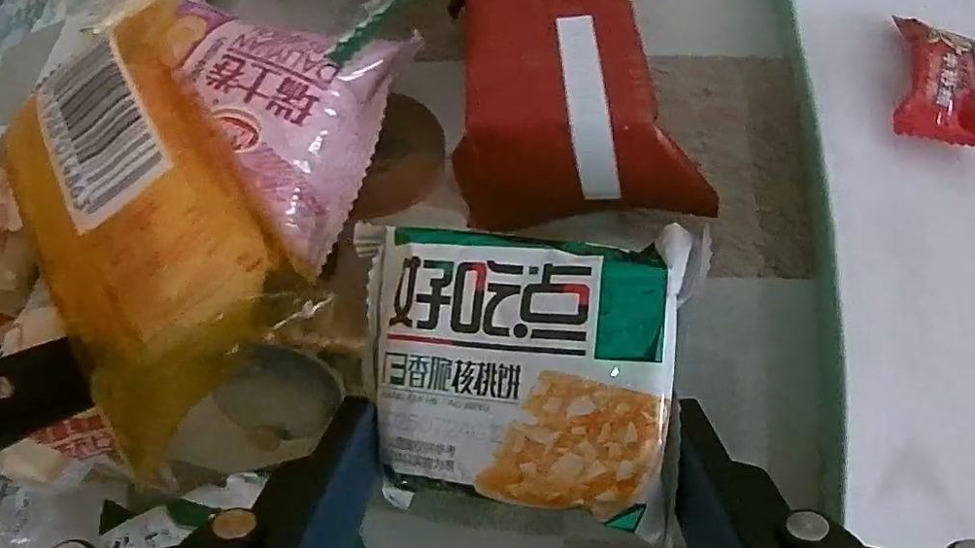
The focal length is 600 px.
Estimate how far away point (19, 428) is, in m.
0.090
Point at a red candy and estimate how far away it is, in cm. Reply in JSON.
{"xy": [939, 85], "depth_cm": 11.6}
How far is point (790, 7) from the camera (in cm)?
11.8
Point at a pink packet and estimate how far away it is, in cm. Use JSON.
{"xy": [289, 109], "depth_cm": 13.3}
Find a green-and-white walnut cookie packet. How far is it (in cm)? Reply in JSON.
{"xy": [526, 372], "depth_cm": 10.5}
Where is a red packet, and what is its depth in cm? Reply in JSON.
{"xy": [571, 90], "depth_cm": 12.2}
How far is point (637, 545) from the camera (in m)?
0.117
